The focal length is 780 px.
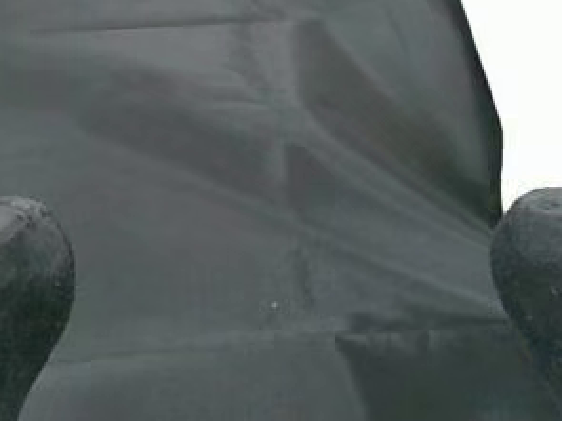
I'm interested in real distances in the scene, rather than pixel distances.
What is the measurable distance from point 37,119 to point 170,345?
147 mm

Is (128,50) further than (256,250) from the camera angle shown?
Yes

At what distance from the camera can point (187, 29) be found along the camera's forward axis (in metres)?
0.404

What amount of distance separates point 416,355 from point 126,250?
0.107m

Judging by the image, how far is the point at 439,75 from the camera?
0.374 meters

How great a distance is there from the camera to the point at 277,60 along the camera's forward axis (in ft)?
1.259

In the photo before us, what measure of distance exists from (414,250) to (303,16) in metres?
0.186

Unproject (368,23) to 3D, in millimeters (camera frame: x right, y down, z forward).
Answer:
(46, -99, 415)

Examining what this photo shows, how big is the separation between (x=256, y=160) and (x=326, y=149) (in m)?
0.031

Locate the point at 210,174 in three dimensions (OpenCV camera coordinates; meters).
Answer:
(-0.029, -0.015, 0.314)

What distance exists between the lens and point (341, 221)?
0.964ft

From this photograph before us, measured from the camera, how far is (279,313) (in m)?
0.261

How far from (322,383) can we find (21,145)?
0.173m

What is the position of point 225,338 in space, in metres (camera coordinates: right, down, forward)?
(-0.018, 0.041, 0.253)

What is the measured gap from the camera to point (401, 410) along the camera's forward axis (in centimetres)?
23.4

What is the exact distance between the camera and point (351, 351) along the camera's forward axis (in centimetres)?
25.0

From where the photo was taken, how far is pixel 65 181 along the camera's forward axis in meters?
0.310

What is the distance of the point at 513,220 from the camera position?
10.0 centimetres

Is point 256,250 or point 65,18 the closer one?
point 256,250

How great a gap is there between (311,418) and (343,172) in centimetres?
11.5

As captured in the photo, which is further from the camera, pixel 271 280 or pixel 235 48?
pixel 235 48
